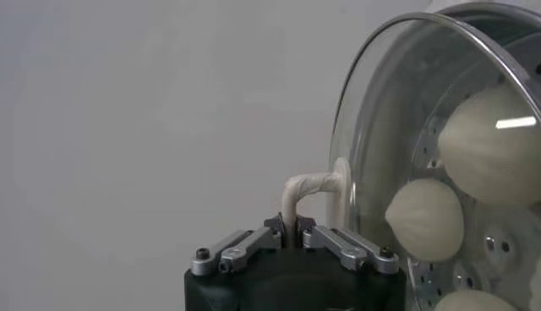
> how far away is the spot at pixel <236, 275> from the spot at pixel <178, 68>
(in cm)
44.2 cm
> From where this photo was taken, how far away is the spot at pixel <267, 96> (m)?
0.506 m
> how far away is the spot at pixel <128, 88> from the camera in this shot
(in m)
0.498 m
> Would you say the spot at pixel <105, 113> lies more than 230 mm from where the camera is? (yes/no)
Yes
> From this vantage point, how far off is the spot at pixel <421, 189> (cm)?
26.7 cm
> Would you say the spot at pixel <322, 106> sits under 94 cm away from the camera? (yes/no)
Yes
